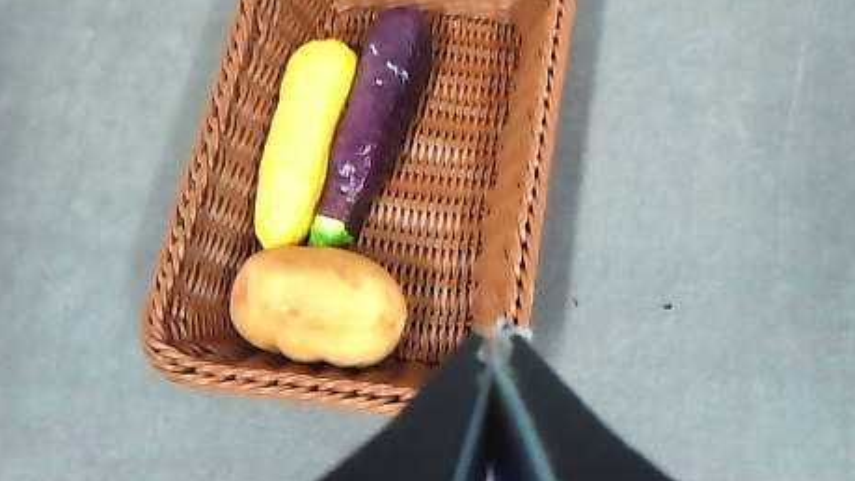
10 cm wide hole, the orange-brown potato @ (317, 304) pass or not yes
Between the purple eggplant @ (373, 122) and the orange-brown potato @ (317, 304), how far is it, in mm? about 115 mm
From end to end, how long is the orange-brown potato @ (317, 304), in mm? about 92 mm
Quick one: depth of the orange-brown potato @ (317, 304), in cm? about 42.2 cm
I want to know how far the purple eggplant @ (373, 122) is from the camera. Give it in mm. about 481 mm
